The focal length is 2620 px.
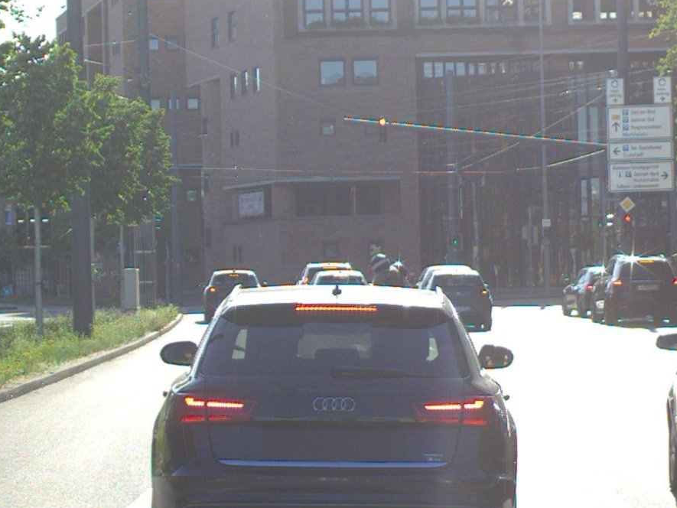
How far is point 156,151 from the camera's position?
56.9 m

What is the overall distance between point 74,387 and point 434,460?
21003mm

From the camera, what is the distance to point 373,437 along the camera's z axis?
39.7ft

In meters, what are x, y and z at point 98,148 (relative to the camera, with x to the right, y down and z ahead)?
(-4.18, -1.82, 45.88)

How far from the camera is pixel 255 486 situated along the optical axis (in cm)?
1209

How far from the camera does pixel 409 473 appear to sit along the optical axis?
12050 mm

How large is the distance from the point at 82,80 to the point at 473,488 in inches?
1350

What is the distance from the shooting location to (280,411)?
39.5 ft

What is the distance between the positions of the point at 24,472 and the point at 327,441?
27.2ft

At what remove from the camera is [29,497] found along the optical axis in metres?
17.8

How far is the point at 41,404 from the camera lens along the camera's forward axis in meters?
29.1

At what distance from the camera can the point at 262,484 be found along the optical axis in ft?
39.5

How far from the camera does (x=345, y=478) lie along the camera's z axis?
12105 millimetres

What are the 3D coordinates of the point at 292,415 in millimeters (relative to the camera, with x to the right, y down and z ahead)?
(-212, 739, 12094)

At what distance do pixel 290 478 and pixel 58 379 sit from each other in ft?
69.6

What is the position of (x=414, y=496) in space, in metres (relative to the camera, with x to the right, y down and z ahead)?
(0.35, 1.10, 11.94)
